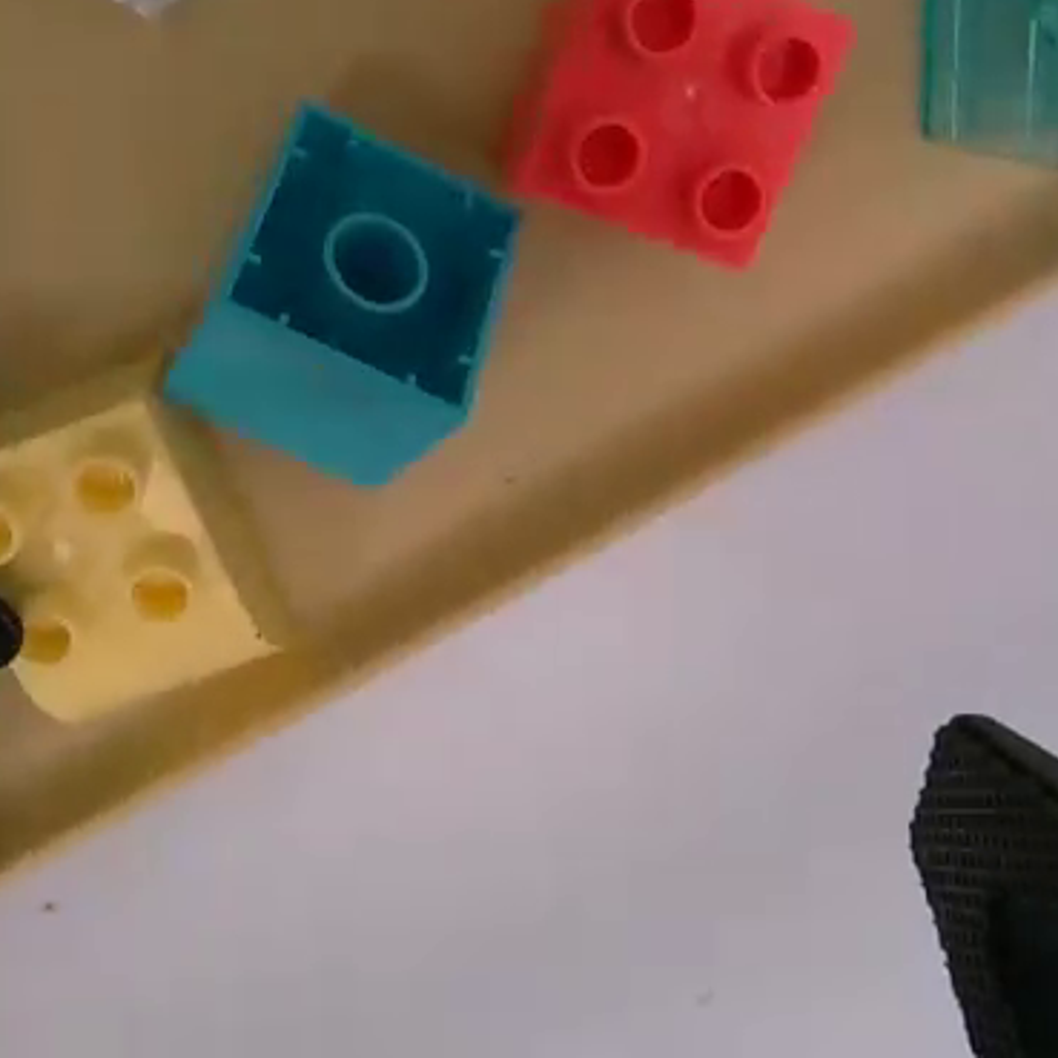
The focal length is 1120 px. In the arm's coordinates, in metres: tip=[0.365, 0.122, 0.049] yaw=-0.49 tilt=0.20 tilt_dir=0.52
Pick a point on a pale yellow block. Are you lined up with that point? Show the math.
Pale yellow block: at (104, 551)
Spot straight below the gripper: (374, 476)
Error right in the picture ≈ -0.036 m
Error up in the picture ≈ -0.002 m
Picture right, in the arm's axes = (cos(yaw), sin(yaw)) = (cos(-0.49), sin(-0.49)) = (0.882, -0.471)
Picture up, in the arm's axes = (-sin(yaw), cos(yaw)) = (0.471, 0.882)
Move = error right × picture right + error up × picture up = -0.036 × (0.882, -0.471) + (-0.002) × (0.471, 0.882) = (-0.033, 0.015) m
Goal = tip + move = (0.365, 0.122) + (-0.033, 0.015) = (0.332, 0.137) m
Length of the move = √((-0.033)² + 0.015²) = 0.036 m
Lined up (within 0.02 m)? 0.036 ≥ 0.02, so no
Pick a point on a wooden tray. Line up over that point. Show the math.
Wooden tray: at (629, 494)
Spot straight below the gripper: (374, 476)
Error right in the picture ≈ 0.037 m
Error up in the picture ≈ -0.004 m
Picture right, in the arm's axes = (cos(yaw), sin(yaw)) = (cos(-0.49), sin(-0.49)) = (0.882, -0.471)
Picture up, in the arm's axes = (-sin(yaw), cos(yaw)) = (0.471, 0.882)
Move = error right × picture right + error up × picture up = 0.037 × (0.882, -0.471) + (-0.004) × (0.471, 0.882) = (0.031, -0.021) m
Goal = tip + move = (0.365, 0.122) + (0.031, -0.021) = (0.396, 0.101) m
Length of the move = √(0.031² + (-0.021)²) = 0.037 m
Lined up to begin with (within 0.02 m)? 0.037 ≥ 0.02, so no
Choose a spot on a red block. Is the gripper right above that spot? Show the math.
Red block: at (678, 98)
Spot straight below the gripper: (374, 476)
Error right in the picture ≈ 0.036 m
Error up in the picture ≈ 0.053 m
Picture right, in the arm's axes = (cos(yaw), sin(yaw)) = (cos(-0.49), sin(-0.49)) = (0.882, -0.471)
Picture up, in the arm's axes = (-sin(yaw), cos(yaw)) = (0.471, 0.882)
Move = error right × picture right + error up × picture up = 0.036 × (0.882, -0.471) + 0.053 × (0.471, 0.882) = (0.057, 0.030) m
Goal = tip + move = (0.365, 0.122) + (0.057, 0.030) = (0.422, 0.152) m
Length of the move = √(0.057² + 0.030²) = 0.064 m
Lined up (within 0.02 m)? 0.064 ≥ 0.02, so no
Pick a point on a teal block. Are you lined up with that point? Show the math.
Teal block: at (348, 328)
Spot straight below the gripper: (374, 476)
Error right in the picture ≈ -0.004 m
Error up in the picture ≈ 0.027 m
Picture right, in the arm's axes = (cos(yaw), sin(yaw)) = (cos(-0.49), sin(-0.49)) = (0.882, -0.471)
Picture up, in the arm's axes = (-sin(yaw), cos(yaw)) = (0.471, 0.882)
Move = error right × picture right + error up × picture up = -0.004 × (0.882, -0.471) + 0.027 × (0.471, 0.882) = (0.009, 0.026) m
Goal = tip + move = (0.365, 0.122) + (0.009, 0.026) = (0.374, 0.148) m
Length of the move = √(0.009² + 0.026²) = 0.028 m
Lined up (within 0.02 m)? 0.028 ≥ 0.02, so no
